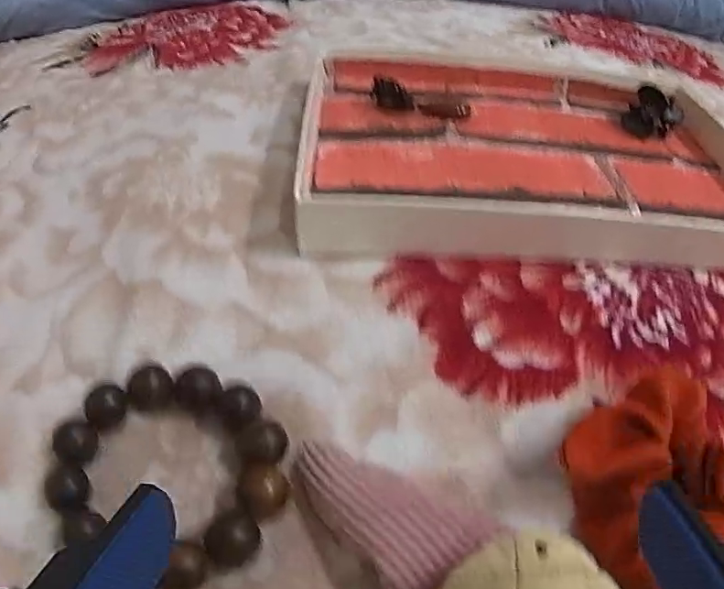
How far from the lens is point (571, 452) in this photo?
166 millimetres

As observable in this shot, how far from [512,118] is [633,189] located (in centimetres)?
11.5

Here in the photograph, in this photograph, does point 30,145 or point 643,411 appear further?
point 30,145

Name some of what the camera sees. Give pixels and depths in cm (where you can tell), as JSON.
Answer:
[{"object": "wooden bead bracelet", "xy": [170, 474]}, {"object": "orange scrunchie", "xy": [696, 470], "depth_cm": 15.9}, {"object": "brick-patterned tray", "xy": [555, 229], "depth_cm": 27.1}, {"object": "small dark brown clip", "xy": [400, 100], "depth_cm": 40.5}, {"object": "pink cone hair clip", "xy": [376, 534], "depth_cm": 16.4}]

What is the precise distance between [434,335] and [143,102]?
0.344 m

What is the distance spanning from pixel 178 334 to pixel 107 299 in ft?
0.160

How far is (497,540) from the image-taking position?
14.3cm

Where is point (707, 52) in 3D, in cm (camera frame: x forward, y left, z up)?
(67.1, -50.1, 37.0)

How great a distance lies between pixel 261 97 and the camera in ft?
1.442

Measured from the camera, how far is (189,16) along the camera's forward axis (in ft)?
2.134

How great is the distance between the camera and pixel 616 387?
227 millimetres

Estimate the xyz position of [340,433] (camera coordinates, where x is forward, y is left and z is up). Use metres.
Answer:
(0.209, 0.009, -0.052)

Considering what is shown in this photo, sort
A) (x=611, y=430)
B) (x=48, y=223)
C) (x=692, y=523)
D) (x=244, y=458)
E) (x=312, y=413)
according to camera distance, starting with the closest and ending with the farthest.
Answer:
1. (x=692, y=523)
2. (x=611, y=430)
3. (x=244, y=458)
4. (x=312, y=413)
5. (x=48, y=223)

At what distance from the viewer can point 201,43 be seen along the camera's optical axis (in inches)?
22.08

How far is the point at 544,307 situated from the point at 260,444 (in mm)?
147

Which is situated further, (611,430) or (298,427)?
(298,427)

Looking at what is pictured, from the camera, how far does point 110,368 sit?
22.6cm

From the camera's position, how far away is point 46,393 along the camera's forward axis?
0.216 metres
